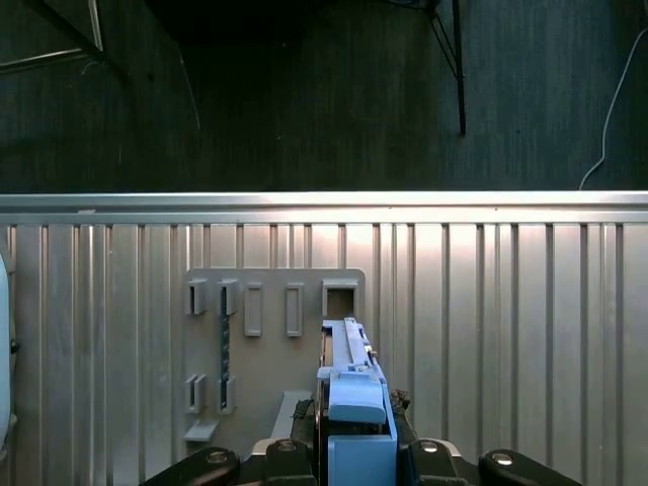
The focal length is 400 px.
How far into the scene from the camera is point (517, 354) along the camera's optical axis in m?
0.455

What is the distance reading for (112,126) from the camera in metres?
1.294

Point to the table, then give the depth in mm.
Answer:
(506, 325), 455 mm

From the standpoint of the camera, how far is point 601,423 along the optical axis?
45.2 cm

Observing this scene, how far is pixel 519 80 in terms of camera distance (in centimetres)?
122.8

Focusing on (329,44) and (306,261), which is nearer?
(306,261)

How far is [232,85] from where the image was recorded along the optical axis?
50.14 inches

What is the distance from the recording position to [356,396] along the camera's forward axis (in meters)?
0.128

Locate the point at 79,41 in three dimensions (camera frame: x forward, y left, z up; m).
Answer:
(1.051, 0.647, 0.547)

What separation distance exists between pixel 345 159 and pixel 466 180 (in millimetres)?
376

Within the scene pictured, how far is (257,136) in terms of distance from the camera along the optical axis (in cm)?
126.5

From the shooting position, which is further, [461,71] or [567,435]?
[461,71]

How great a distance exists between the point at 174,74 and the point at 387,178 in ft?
2.503

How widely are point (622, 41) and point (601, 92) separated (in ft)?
0.561

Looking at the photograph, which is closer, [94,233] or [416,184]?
[94,233]

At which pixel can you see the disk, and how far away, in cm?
(354,395), 12.9 cm

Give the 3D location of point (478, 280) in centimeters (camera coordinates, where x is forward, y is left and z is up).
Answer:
(45.7, -17.7, -3.8)

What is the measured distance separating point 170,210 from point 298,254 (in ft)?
0.520

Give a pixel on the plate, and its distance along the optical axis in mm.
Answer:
(269,304), 455 mm

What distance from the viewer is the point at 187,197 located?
1.523 feet
